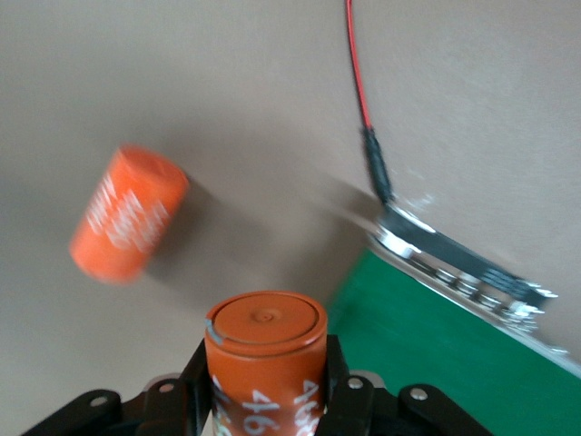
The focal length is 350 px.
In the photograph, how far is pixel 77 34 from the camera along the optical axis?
9.16 inches

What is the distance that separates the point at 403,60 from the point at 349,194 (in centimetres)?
9.1

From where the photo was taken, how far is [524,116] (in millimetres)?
221

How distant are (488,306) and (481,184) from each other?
3.31 inches

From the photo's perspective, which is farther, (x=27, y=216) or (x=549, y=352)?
(x=27, y=216)

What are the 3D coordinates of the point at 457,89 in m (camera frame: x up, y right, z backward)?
(0.084, 0.103, -0.221)

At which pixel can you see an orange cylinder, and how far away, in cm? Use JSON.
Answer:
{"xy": [265, 335], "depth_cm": 12.1}

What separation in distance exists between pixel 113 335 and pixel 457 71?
32.4 cm

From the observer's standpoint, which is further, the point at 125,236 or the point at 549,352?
the point at 125,236

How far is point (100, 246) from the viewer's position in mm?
222

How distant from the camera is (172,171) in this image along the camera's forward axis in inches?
9.30

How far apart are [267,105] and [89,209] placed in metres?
0.156

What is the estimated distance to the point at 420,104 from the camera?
225 millimetres

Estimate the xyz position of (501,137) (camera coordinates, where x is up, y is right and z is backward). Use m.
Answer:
(0.054, 0.134, -0.225)

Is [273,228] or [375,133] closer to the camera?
[375,133]

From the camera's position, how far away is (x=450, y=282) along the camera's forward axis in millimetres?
190

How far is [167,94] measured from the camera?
0.238 meters

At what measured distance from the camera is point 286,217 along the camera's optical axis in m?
0.252
